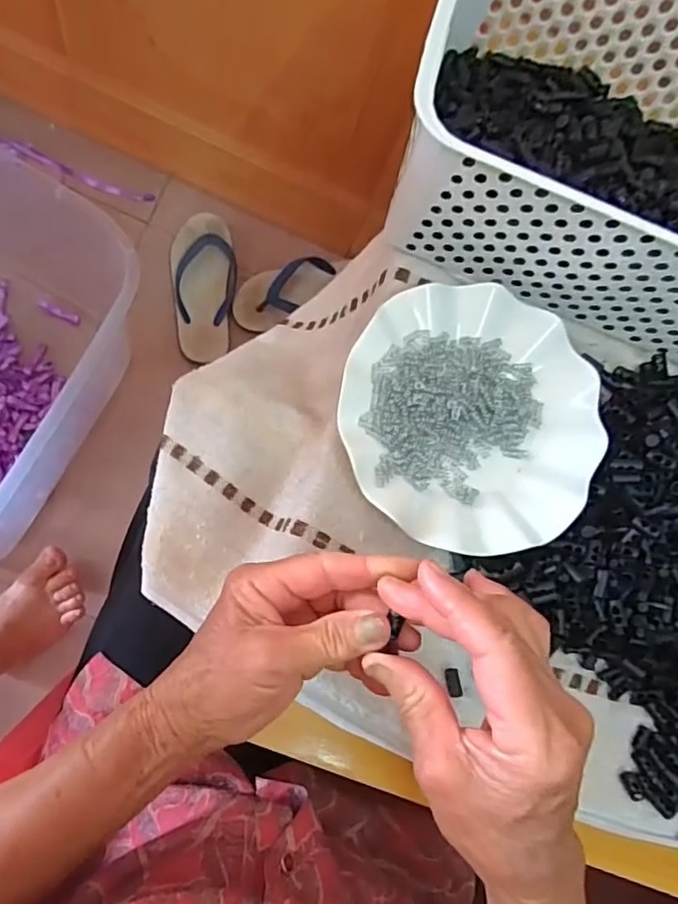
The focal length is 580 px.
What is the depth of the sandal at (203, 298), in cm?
90.2
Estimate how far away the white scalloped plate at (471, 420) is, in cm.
40.0
